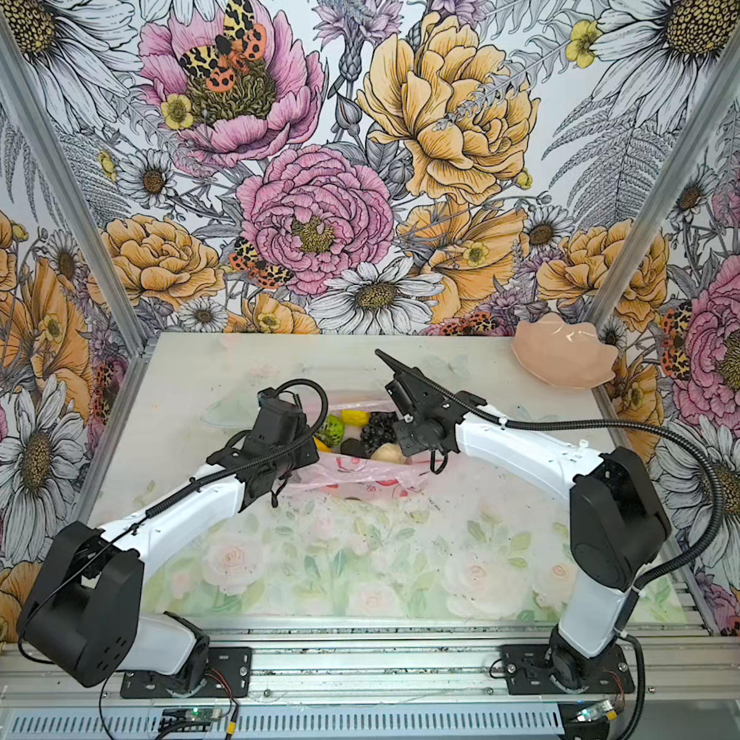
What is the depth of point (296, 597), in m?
0.832
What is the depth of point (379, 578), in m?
0.852
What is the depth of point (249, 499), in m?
0.633
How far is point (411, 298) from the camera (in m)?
1.180
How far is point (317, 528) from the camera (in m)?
0.925
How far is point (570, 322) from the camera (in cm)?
124.8
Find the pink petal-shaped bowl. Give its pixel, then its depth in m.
(567, 353), 1.210 m
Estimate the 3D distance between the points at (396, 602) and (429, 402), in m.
0.376
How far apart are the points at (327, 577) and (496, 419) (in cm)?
45.2
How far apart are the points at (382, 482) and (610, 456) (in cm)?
42.3
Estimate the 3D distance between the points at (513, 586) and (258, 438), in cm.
54.7
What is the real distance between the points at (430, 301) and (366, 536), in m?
0.607
